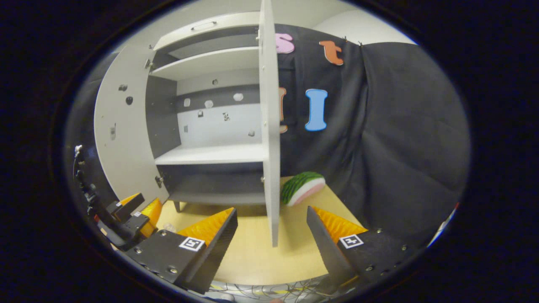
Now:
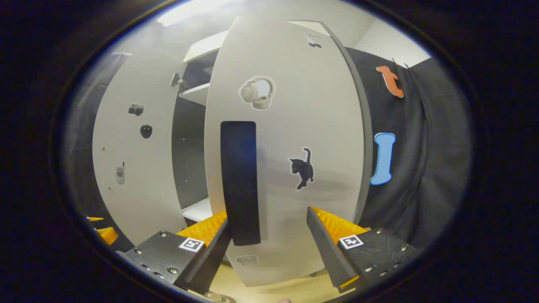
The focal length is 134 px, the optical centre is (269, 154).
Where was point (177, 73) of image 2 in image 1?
[149, 59]
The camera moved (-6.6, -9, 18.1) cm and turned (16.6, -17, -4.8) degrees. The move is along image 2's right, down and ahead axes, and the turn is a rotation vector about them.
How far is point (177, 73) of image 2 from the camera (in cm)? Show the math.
Same point in image 1: (149, 59)
Lens distortion: too large to triangulate
Estimated depth ≈ 27.4 cm
